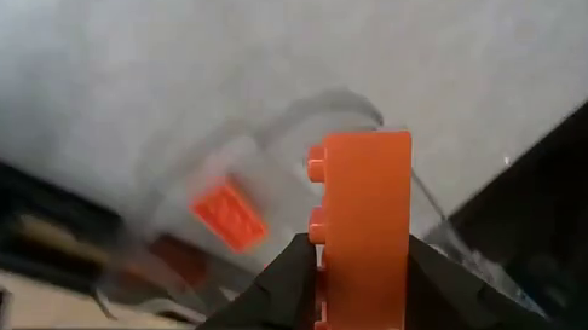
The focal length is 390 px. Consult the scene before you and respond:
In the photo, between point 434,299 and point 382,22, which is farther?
point 382,22

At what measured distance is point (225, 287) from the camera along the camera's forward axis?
0.324 m

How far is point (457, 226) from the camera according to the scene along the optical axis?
416mm

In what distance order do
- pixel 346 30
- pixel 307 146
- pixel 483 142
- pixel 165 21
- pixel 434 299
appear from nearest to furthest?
1. pixel 434 299
2. pixel 165 21
3. pixel 346 30
4. pixel 307 146
5. pixel 483 142

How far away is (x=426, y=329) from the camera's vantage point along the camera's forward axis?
71 millimetres

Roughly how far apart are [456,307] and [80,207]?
0.271m

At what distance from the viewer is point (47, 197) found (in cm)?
25.7

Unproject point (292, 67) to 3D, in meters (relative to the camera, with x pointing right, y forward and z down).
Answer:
(-0.001, 0.266, -0.065)

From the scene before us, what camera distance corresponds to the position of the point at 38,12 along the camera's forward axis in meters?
0.211

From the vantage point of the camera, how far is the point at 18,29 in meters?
0.213

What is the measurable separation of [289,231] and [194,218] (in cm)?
8.7

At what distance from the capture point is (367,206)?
88 millimetres

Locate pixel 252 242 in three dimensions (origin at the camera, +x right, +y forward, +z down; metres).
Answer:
(-0.033, 0.306, 0.061)

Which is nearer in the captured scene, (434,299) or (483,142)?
(434,299)

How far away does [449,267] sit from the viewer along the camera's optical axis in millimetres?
79

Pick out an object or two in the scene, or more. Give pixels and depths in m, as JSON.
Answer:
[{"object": "long orange block", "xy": [365, 206], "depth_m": 0.088}]

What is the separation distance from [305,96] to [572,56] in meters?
0.236

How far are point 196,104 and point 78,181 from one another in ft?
0.322
